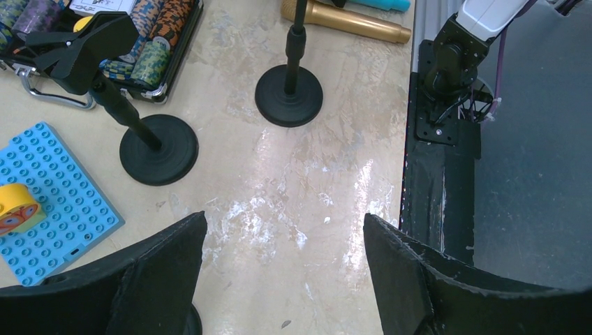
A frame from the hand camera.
Prompt: Would nudging the camera leftward bring the blue baseplate seen at column 40, row 164 closer to the middle of the view?
Response: yes

Prompt: From the wrist camera's view, if the gripper slides right, is it moving away from or toward the blue baseplate seen at column 40, row 164?
Response: away from

